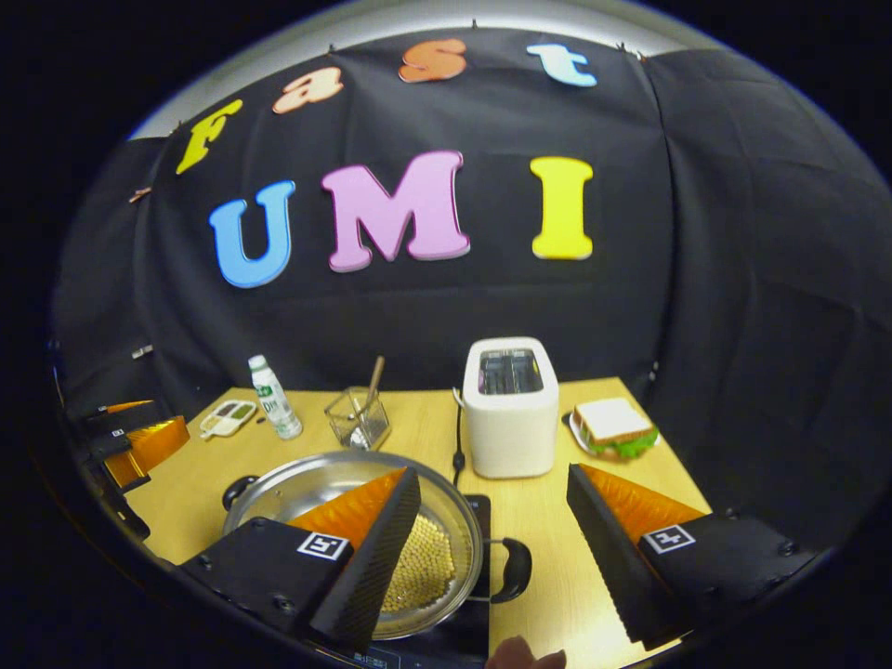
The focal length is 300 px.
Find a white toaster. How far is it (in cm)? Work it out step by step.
Position in the image: (510, 409)
Edges: (463, 407), (558, 407)
Apparent size = 558 − 463 = 95 px
Real size ≈ 12.3 cm
Depth = focal length × real size ÷ apparent size = 300 × 12.3 ÷ 95 = 38.8 cm
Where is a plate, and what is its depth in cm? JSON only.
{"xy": [583, 440], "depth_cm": 46.9}
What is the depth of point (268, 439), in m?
0.503
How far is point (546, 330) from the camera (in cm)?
81.7
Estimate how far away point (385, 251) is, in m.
0.695
